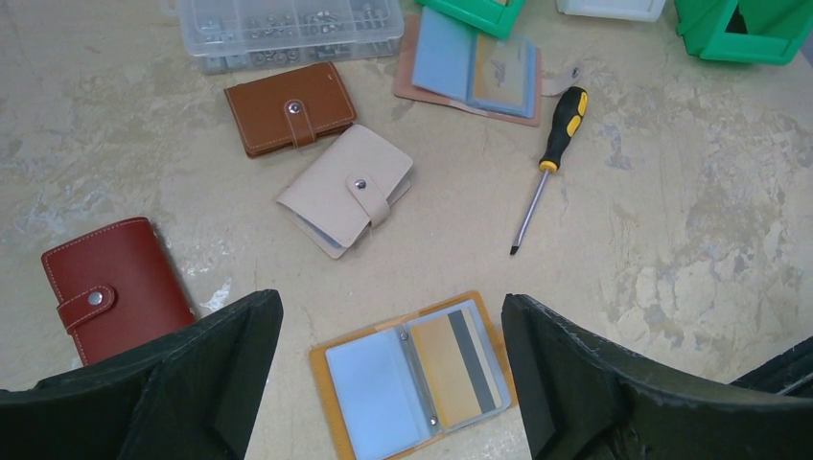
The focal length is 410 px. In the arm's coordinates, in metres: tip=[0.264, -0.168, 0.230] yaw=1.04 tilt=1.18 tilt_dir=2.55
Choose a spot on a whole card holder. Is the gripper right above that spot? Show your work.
Whole card holder: at (413, 376)
Where the gripper would land: (363, 342)
Error right in the image ≈ 0.042 m
Error up in the image ≈ -0.026 m
Image right, in the arm's axes = (cos(yaw), sin(yaw)) = (cos(1.04), sin(1.04)) = (0.506, 0.862)
Image up, in the arm's axes = (-sin(yaw), cos(yaw)) = (-0.862, 0.506)
Move = error right * image right + error up * image up = 0.042 * (0.506, 0.862) + (-0.026) * (-0.862, 0.506) = (0.044, 0.023) m
New position = tip + move = (0.264, -0.168) + (0.044, 0.023) = (0.308, -0.145) m
Length of the move = sqrt(0.044^2 + 0.023^2) = 0.050 m
Lined up (within 0.02 m)? 0.050 >= 0.02, so no
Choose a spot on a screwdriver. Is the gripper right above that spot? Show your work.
Screwdriver: at (571, 107)
Where the gripper would land: (363, 342)
Error right in the image ≈ 0.204 m
Error up in the image ≈ 0.235 m
Image right, in the arm's axes = (cos(yaw), sin(yaw)) = (cos(1.04), sin(1.04)) = (0.506, 0.862)
Image up, in the arm's axes = (-sin(yaw), cos(yaw)) = (-0.862, 0.506)
Move = error right * image right + error up * image up = 0.204 * (0.506, 0.862) + 0.235 * (-0.862, 0.506) = (-0.099, 0.295) m
New position = tip + move = (0.264, -0.168) + (-0.099, 0.295) = (0.165, 0.127) m
Length of the move = sqrt((-0.099)^2 + 0.295^2) = 0.311 m
Lined up (within 0.02 m)? 0.311 >= 0.02, so no
